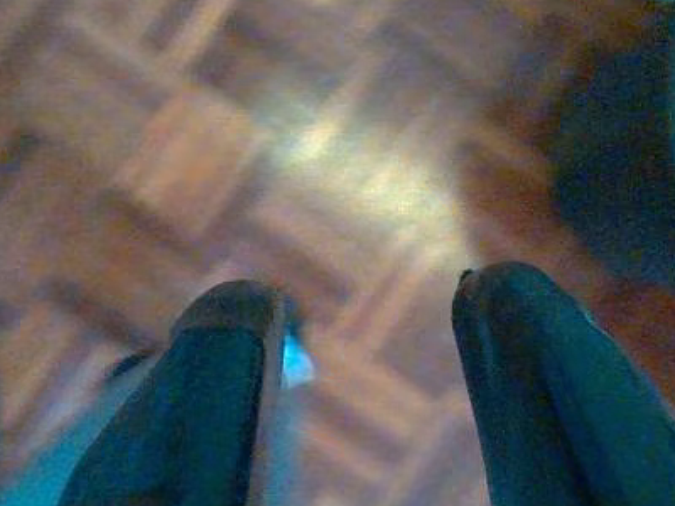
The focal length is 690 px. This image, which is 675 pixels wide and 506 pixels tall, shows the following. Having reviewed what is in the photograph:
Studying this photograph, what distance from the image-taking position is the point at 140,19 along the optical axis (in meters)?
0.663

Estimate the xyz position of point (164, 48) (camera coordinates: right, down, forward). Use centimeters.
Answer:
(-16.7, -19.8, 66.4)

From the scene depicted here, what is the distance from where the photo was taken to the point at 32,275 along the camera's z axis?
656 mm

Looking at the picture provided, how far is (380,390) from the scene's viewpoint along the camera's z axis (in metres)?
0.678

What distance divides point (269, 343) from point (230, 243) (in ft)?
1.956

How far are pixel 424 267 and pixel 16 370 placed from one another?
40.5cm

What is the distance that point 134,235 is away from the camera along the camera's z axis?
662mm

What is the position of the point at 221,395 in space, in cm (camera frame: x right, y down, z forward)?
(-1.1, 1.3, 6.4)

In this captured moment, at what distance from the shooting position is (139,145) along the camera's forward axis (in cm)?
66.2

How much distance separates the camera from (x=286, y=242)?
670 millimetres

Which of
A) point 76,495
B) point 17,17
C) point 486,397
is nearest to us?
point 76,495

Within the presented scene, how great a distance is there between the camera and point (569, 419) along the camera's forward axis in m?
0.062

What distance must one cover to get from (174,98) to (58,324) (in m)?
0.244

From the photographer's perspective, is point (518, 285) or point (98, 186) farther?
point (98, 186)

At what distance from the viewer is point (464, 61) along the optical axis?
680 mm

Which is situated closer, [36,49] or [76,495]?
[76,495]

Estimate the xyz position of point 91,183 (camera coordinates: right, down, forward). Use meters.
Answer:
(-0.235, -0.067, 0.658)

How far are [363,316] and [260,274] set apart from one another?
0.359ft

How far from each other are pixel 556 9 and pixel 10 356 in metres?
0.634

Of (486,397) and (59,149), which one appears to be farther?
(59,149)

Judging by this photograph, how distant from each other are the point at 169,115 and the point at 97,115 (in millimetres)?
69

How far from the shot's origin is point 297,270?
671mm

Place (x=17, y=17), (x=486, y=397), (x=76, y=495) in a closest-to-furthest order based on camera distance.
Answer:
(x=76, y=495) → (x=486, y=397) → (x=17, y=17)
